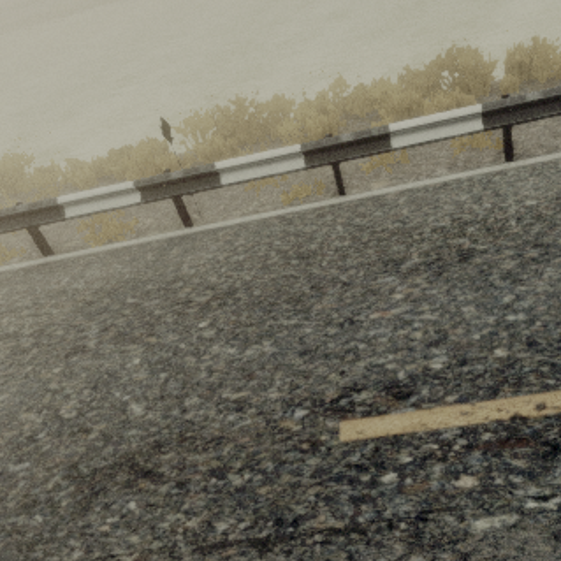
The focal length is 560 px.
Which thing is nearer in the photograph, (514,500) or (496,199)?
(514,500)

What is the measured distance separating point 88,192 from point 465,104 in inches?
209

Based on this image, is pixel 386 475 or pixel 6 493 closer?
pixel 386 475

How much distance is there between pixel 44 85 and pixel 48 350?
18245 mm

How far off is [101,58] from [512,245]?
21.4 meters

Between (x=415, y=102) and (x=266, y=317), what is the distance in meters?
5.09

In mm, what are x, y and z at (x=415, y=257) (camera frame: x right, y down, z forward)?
(1292, -201, 5248)

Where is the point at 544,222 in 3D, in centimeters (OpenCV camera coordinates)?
(249, -53, 515)

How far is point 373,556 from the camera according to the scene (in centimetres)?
300

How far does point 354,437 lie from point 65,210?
5007mm

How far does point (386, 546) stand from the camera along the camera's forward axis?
119 inches

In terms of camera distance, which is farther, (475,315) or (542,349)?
(475,315)

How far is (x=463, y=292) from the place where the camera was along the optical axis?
4611 millimetres

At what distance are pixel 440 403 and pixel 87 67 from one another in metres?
21.7

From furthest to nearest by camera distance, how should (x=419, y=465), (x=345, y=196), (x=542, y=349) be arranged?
1. (x=345, y=196)
2. (x=542, y=349)
3. (x=419, y=465)

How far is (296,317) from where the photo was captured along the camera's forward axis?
4.97m

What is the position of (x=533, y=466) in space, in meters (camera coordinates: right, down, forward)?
(1.50, 1.11, 3.15)

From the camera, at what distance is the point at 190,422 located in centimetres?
425

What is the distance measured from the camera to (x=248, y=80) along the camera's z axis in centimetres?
1503

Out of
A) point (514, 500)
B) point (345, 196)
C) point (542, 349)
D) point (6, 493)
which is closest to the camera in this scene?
point (514, 500)

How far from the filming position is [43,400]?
5000 mm

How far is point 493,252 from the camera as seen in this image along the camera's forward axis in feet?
16.3

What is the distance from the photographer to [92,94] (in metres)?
18.3
